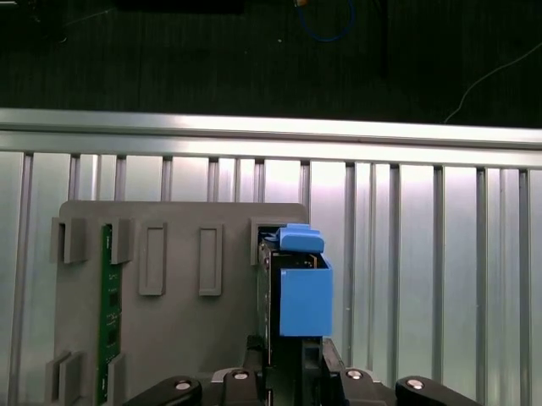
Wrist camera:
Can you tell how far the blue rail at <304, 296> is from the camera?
12.7 cm.
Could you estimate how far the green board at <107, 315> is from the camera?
25.2 cm.
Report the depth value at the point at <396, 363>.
28.6 cm.
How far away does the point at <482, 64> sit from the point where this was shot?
117.1 cm.
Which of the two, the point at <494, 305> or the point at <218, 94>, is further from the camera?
The point at <218, 94>.
